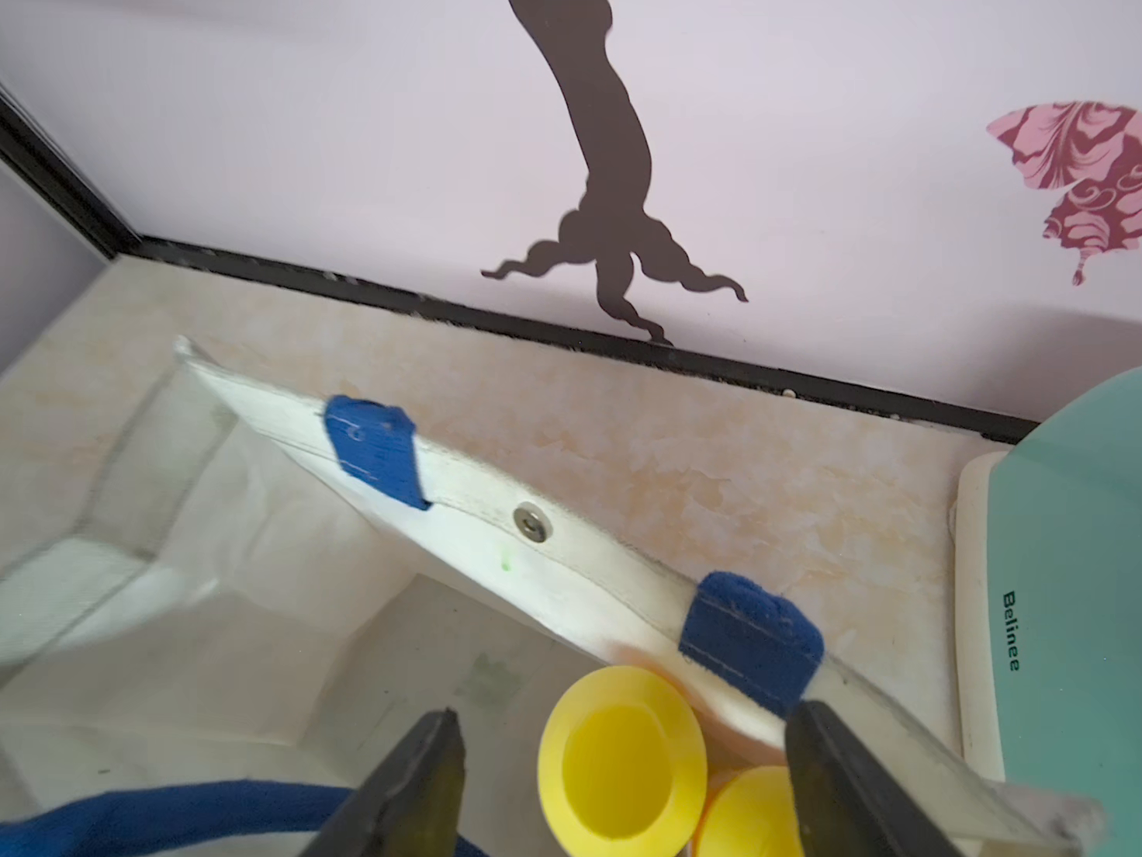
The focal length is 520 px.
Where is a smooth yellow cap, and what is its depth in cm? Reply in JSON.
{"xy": [610, 799], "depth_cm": 15.3}
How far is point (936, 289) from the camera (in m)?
0.41
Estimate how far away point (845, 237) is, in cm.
39.5
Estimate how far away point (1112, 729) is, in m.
0.23
